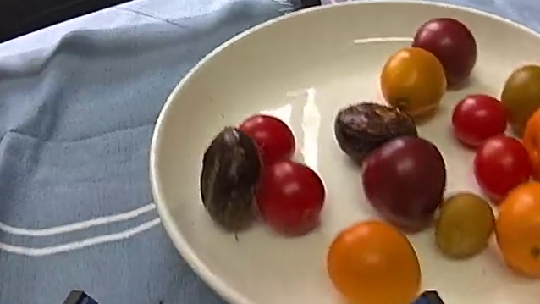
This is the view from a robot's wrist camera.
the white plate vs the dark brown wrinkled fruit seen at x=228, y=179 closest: dark brown wrinkled fruit
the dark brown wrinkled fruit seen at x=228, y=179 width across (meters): 0.026
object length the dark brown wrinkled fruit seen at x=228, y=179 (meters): 0.043
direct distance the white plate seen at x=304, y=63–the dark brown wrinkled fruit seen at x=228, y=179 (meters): 0.134
